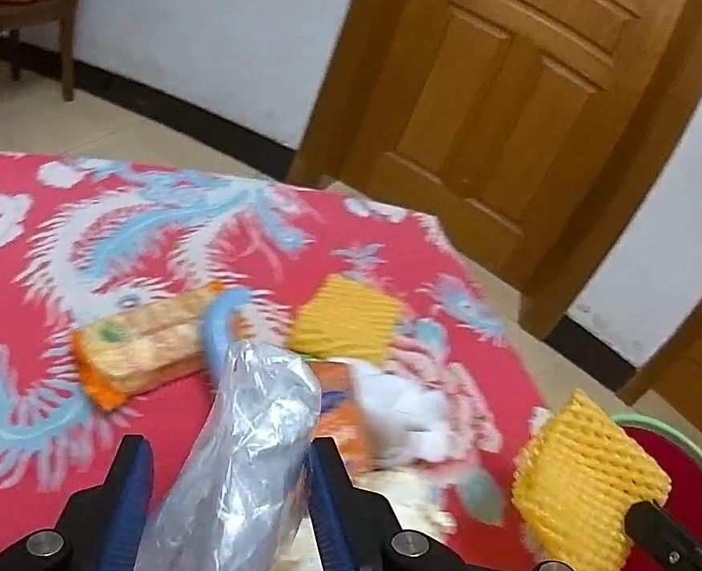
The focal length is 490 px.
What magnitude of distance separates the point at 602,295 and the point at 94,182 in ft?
4.778

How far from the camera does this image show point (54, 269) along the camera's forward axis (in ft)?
0.851

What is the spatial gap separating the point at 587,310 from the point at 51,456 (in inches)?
60.97

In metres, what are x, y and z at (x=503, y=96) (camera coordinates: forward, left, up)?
(1.441, -0.507, 0.590)

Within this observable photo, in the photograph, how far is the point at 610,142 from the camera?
4.521 ft

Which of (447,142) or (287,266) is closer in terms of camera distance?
(287,266)

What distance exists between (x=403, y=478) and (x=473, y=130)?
4.936ft

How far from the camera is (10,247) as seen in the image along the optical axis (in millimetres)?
256

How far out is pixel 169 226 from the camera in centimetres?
33.4

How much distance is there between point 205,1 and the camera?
4.475ft

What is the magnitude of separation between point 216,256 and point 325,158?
127.0cm

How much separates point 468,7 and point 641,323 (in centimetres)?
109.4

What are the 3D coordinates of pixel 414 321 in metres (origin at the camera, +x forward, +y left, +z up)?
(0.366, -0.047, -0.026)

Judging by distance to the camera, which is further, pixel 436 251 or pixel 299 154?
pixel 299 154

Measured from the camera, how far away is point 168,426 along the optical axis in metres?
0.219

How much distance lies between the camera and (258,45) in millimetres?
1406

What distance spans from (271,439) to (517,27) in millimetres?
1563

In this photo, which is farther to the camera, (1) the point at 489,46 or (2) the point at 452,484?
(1) the point at 489,46

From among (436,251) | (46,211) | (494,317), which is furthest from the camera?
(436,251)

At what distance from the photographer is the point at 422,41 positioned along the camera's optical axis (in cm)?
143.8

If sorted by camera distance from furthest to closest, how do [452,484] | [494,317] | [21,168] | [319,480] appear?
[494,317]
[21,168]
[452,484]
[319,480]

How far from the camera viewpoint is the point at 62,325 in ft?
0.765

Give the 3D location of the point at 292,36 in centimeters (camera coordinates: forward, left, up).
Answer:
(136.4, 14.0, 75.7)
